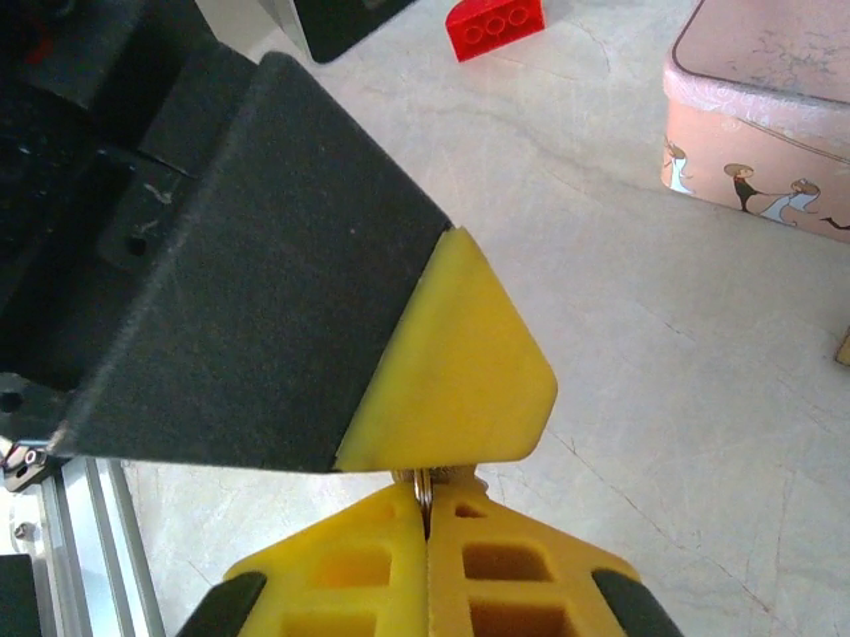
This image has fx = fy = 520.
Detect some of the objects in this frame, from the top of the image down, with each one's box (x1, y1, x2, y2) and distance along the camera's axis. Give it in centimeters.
1. pink tin box: [663, 0, 850, 242], 20.3 cm
2. wooden block: [835, 329, 850, 366], 22.6 cm

